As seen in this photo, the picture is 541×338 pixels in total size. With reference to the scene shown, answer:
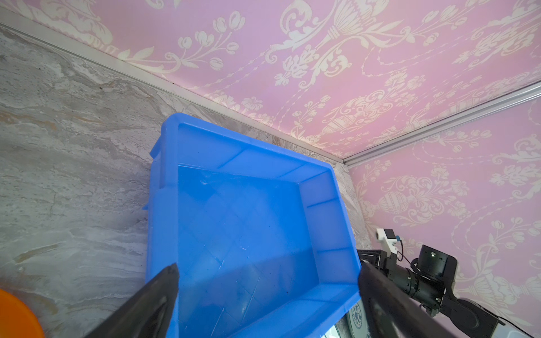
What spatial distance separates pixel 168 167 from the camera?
0.17 m

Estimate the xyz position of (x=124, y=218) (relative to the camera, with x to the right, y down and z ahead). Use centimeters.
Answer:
(-16.2, 5.5, 21.2)

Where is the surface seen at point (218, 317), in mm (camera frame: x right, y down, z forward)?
(-63, 179, 240)

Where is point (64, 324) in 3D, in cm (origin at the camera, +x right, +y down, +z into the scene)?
(-17.1, 12.5, 15.9)

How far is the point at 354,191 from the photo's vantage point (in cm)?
77.2

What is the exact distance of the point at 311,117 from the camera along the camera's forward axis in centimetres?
51.5

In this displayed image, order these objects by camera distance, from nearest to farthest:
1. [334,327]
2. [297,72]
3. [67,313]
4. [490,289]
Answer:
[67,313] < [297,72] < [334,327] < [490,289]

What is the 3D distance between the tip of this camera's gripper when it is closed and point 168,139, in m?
0.15

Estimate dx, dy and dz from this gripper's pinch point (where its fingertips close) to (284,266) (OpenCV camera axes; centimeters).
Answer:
(3.0, 12.3, 25.5)

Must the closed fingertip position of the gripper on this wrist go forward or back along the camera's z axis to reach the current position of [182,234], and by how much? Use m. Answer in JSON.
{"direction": "forward", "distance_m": 0.148}

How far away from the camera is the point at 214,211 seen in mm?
285

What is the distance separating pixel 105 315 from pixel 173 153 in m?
0.16

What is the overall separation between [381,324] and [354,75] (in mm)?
421

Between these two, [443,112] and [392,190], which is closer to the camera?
[443,112]

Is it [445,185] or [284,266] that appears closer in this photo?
[284,266]

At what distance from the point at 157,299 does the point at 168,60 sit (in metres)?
0.33

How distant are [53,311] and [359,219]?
30.11 inches

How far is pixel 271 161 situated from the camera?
1.066 ft

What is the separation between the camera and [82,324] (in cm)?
16.6

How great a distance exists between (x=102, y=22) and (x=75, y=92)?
9.5 cm

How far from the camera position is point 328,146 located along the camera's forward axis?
70.7cm

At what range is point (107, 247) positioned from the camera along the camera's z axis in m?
0.19

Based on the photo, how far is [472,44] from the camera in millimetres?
375

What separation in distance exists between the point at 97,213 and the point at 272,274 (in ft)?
0.85

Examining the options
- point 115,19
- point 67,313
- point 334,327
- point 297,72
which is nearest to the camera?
point 67,313

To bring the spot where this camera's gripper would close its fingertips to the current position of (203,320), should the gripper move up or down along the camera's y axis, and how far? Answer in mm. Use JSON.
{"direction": "down", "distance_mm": 123}

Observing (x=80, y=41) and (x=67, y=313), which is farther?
(x=80, y=41)
